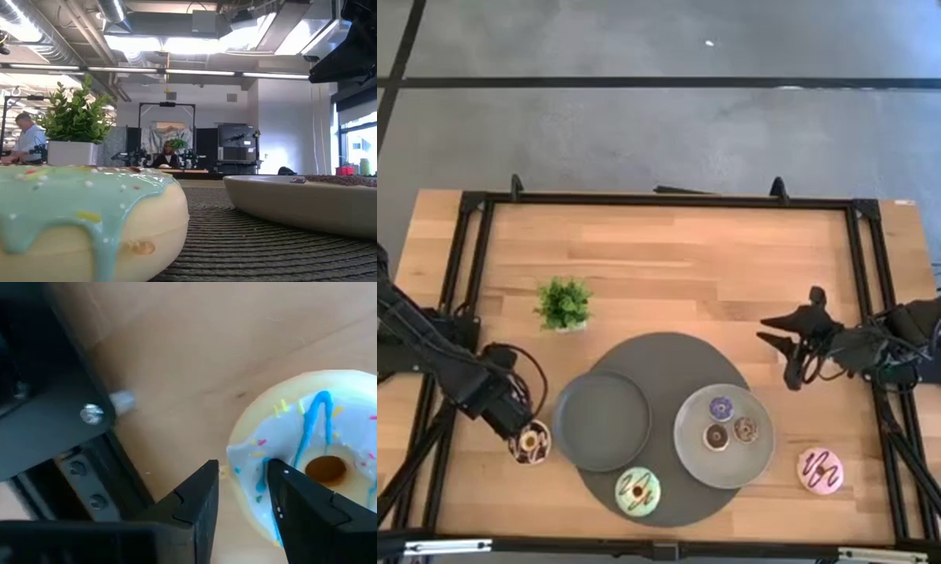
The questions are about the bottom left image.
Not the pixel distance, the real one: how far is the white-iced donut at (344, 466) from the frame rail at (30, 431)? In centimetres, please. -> approx 14.8 cm
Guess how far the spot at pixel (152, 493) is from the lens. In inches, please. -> 6.1 in or so.
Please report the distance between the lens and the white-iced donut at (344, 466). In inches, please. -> 4.1 in, roughly.
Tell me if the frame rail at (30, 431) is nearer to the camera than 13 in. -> Yes
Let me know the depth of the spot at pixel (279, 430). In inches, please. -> 3.9 in from the camera.
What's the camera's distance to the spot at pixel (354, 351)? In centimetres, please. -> Maybe 9.8 cm.
